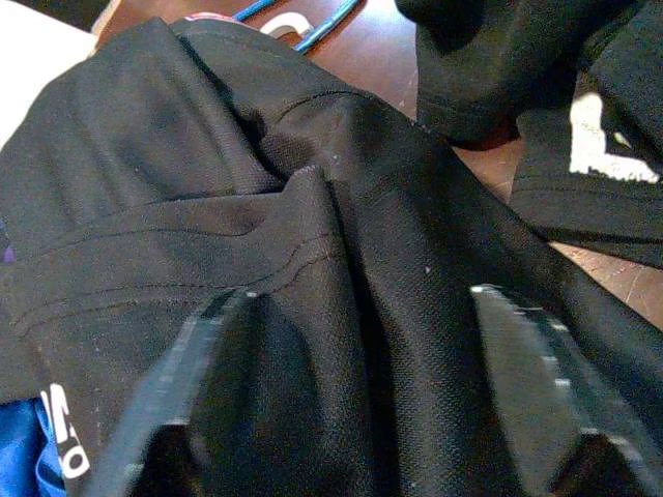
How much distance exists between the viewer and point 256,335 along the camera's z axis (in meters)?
0.10

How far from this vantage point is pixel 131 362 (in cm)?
11.0

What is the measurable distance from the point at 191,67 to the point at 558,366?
153mm

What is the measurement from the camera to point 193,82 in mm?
156

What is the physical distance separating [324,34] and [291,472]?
21.8cm

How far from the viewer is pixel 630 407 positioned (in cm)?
6.6

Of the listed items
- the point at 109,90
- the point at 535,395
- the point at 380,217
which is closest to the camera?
the point at 535,395

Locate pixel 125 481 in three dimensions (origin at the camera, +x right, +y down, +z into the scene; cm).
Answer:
(-2.7, 3.1, 5.4)

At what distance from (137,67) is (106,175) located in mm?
55

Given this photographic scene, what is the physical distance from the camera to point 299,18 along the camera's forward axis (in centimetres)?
24.2

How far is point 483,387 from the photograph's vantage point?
0.298 ft

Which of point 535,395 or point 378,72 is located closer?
point 535,395

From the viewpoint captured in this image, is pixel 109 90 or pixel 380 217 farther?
pixel 109 90

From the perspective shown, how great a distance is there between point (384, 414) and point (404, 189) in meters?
0.06

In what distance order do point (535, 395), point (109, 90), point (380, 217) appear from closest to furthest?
1. point (535, 395)
2. point (380, 217)
3. point (109, 90)

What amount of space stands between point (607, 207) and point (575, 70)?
2.01 inches

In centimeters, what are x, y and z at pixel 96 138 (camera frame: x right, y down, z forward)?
(-8.1, -3.7, 14.3)

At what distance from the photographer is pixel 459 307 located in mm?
99

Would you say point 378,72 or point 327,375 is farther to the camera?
point 378,72

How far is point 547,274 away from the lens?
124mm

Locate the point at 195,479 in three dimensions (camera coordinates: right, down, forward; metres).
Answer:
(-0.022, 0.036, 0.066)

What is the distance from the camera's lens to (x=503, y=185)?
164 millimetres

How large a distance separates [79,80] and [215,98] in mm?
55
